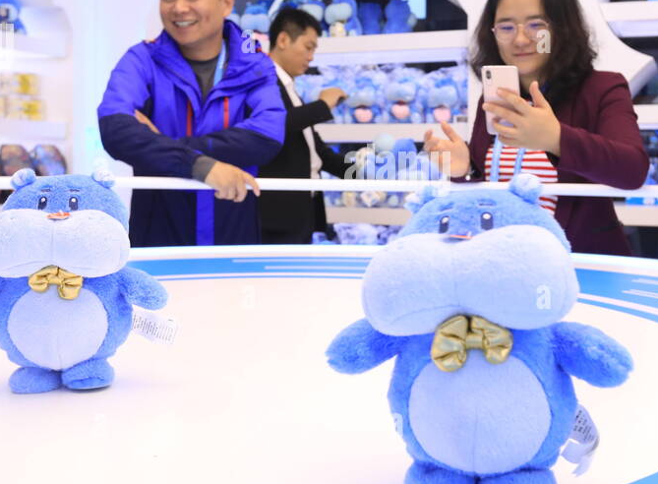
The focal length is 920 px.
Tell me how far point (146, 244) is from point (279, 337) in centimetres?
148

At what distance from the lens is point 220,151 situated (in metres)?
2.46

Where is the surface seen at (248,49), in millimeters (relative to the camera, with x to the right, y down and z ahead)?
(-225, -541, 2604)

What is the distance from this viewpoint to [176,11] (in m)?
2.44

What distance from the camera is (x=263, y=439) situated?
0.79 m

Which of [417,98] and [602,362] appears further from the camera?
[417,98]

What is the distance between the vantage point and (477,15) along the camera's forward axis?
4.56 meters

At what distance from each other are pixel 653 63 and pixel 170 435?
383cm

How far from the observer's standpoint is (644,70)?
4.15 meters

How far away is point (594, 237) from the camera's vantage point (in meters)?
2.24

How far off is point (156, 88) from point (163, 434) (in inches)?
72.1

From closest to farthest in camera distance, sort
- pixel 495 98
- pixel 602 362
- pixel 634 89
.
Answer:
pixel 602 362
pixel 495 98
pixel 634 89

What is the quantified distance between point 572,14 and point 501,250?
1651 mm

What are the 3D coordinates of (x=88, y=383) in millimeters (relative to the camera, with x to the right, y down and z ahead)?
(-245, 144, 968)

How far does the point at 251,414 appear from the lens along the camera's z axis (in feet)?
2.83

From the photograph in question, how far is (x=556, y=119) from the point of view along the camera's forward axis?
1.92 metres

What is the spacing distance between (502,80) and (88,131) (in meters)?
4.33

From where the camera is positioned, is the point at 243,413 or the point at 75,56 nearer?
the point at 243,413

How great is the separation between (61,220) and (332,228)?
406 cm

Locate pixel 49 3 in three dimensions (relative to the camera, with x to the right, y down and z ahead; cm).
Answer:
(-164, -141, 554)

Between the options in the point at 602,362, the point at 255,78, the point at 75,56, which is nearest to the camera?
the point at 602,362

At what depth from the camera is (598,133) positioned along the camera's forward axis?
2.10 m

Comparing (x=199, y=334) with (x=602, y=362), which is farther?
(x=199, y=334)
